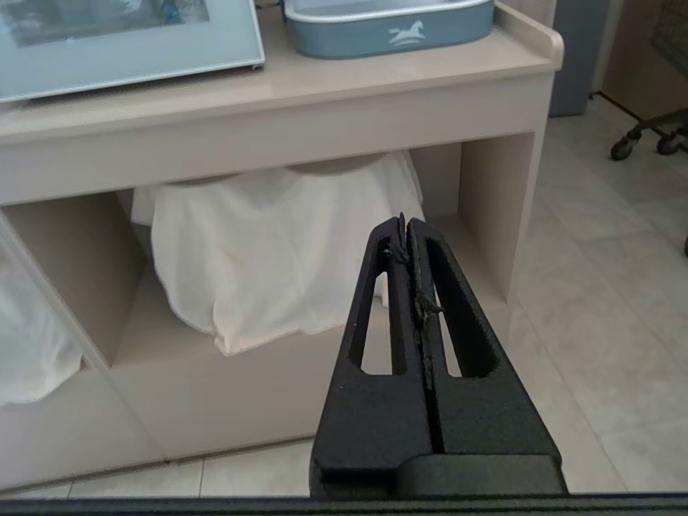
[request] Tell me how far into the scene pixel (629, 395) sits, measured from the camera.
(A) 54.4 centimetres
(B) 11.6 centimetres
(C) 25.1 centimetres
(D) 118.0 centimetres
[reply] (D)
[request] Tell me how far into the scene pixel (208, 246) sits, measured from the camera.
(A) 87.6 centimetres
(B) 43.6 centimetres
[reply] (A)
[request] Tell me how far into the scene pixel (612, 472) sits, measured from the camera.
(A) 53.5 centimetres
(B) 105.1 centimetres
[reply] (B)
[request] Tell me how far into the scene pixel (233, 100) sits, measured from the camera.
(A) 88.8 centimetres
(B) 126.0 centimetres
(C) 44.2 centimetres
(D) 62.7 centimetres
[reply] (D)
